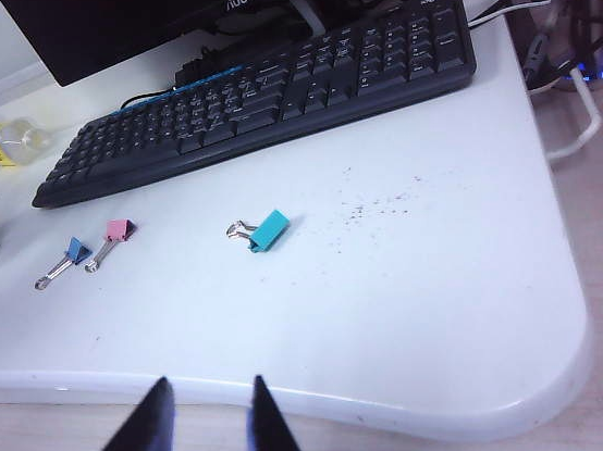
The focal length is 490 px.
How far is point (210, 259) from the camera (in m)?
0.319
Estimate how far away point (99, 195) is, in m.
0.481
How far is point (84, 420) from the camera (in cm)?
31.1
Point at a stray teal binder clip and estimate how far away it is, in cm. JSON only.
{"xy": [262, 236], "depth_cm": 29.4}
